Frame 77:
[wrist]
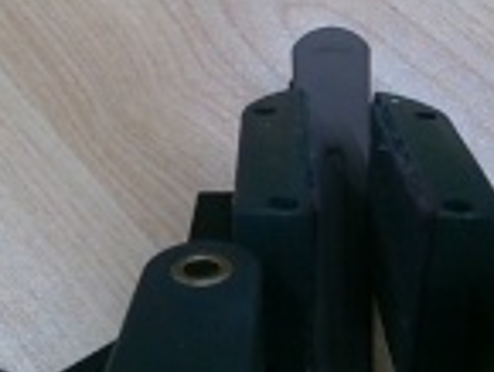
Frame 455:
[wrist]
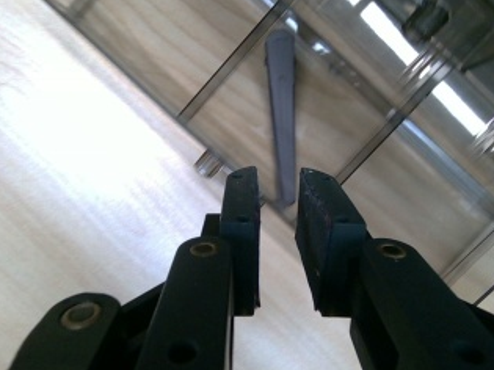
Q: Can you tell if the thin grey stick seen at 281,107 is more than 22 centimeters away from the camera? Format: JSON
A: {"estimate": false}
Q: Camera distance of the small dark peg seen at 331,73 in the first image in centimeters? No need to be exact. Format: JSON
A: {"estimate_cm": 10}
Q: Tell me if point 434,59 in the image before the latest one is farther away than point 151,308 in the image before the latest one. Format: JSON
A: {"estimate": true}
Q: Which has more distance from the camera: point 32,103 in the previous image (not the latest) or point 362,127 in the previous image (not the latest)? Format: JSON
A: {"estimate": "point 32,103 in the previous image (not the latest)"}
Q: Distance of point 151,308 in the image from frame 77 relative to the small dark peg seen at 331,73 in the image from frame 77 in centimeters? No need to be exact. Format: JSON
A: {"estimate_cm": 5}
